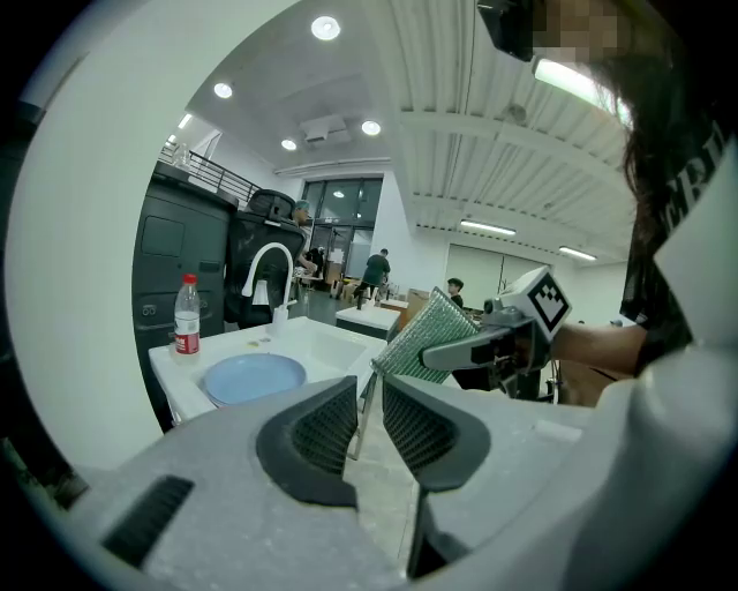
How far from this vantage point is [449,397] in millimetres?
65

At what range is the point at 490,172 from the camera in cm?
195.2

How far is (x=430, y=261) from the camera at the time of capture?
16.671 feet

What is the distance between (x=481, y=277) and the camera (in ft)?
16.145

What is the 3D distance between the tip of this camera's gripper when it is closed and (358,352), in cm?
66.6

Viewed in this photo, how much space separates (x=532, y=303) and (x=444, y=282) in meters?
5.318

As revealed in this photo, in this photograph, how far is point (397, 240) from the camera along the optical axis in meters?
5.262

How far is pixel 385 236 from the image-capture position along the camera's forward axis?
533.6 centimetres

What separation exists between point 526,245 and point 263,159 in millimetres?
9755

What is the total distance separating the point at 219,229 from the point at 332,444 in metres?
0.912

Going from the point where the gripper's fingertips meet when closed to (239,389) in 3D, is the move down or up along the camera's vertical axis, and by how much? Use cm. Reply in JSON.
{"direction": "down", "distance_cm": 18.1}

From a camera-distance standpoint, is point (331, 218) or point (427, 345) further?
point (331, 218)

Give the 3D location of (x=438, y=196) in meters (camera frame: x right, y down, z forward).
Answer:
(1.416, -1.969, 3.158)

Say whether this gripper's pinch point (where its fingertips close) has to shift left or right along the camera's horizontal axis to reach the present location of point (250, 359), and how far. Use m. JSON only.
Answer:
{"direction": "left", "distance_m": 0.363}

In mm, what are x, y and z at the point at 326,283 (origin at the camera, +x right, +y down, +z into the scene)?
(-1537, -353, 6194)

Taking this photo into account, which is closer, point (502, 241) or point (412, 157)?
point (412, 157)

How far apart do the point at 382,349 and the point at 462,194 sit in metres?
3.423

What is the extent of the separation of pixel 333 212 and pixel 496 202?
528.7 centimetres

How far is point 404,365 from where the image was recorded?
18.5cm

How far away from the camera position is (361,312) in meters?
1.490

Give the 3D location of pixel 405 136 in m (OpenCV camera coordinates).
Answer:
(0.419, -1.824, 1.606)

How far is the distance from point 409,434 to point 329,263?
644.5 cm

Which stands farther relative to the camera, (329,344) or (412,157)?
(412,157)

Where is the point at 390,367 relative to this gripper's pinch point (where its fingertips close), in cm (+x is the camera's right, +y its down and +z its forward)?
(1.6, 3.0, 7.6)

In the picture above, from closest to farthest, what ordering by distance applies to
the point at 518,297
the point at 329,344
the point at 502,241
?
the point at 518,297
the point at 329,344
the point at 502,241

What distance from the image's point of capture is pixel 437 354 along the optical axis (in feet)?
0.572

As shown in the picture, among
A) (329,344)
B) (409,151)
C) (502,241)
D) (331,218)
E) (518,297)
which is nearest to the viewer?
(518,297)
